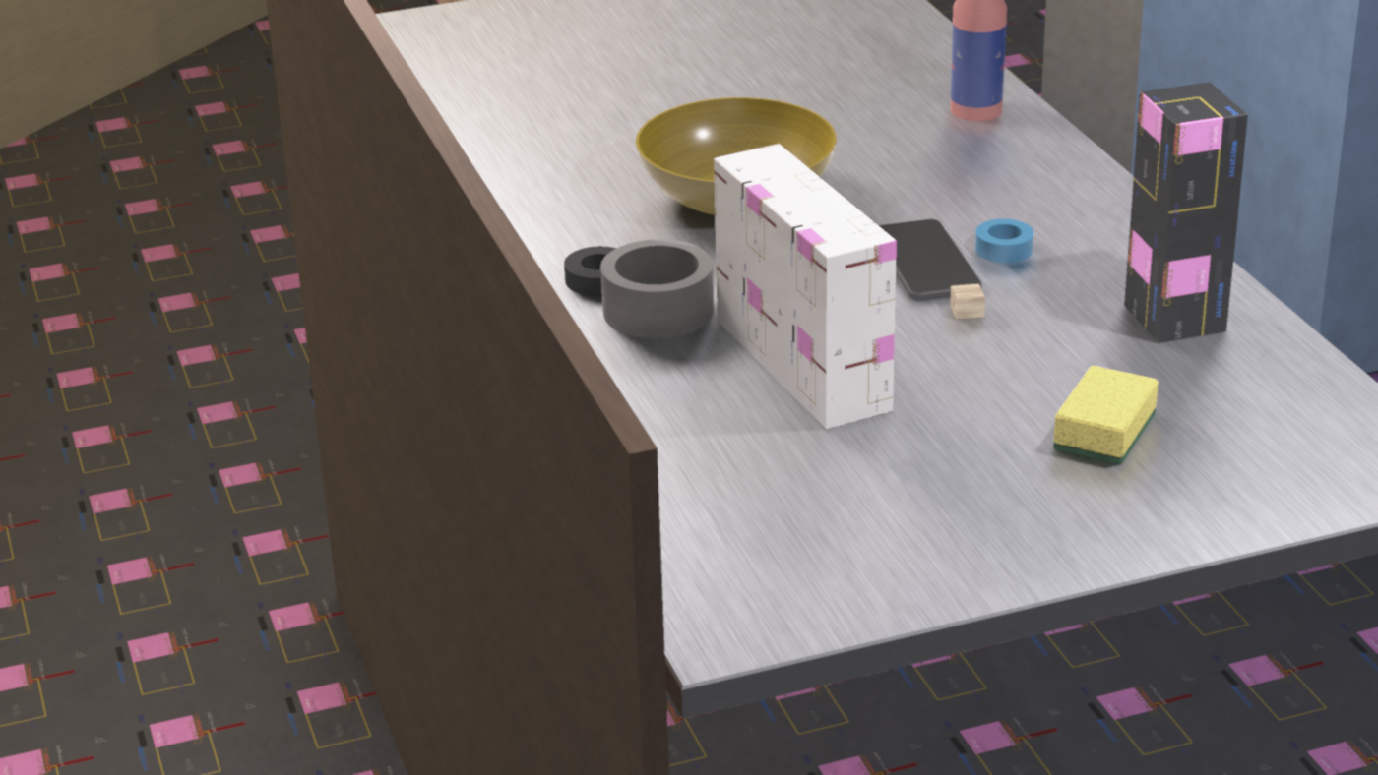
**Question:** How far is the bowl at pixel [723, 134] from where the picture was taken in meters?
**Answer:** 2.52 metres

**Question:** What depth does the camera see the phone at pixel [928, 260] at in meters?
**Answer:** 2.32 metres

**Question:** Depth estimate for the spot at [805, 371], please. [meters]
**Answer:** 2.09 metres

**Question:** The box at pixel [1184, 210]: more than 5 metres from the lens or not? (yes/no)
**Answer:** no

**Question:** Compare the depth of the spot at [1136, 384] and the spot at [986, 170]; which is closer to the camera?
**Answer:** the spot at [1136, 384]

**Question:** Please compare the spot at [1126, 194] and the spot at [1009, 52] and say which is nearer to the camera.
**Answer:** the spot at [1126, 194]

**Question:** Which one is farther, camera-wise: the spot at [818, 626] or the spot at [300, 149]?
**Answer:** the spot at [300, 149]

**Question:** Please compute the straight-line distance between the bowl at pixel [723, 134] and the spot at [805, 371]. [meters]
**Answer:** 0.49 metres

